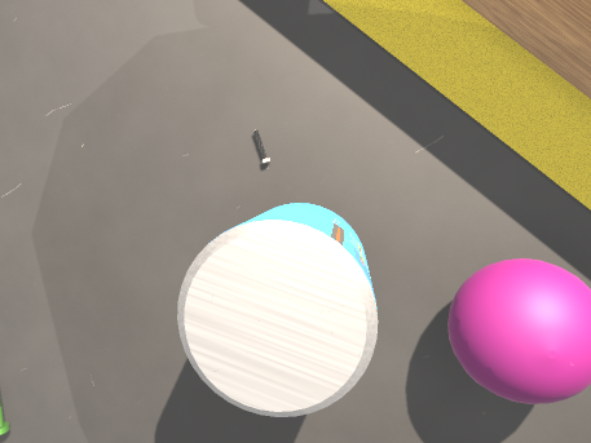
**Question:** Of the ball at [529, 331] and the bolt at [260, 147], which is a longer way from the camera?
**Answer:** the bolt

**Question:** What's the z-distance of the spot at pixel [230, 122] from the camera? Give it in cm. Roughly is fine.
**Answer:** 28 centimetres

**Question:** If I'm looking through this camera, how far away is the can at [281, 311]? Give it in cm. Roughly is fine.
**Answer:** 18 centimetres

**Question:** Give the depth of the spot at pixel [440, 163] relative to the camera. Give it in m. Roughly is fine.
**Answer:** 0.28 metres

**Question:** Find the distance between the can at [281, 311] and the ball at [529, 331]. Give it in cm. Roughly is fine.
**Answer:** 11 centimetres

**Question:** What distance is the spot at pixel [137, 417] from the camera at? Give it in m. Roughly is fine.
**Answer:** 0.31 metres

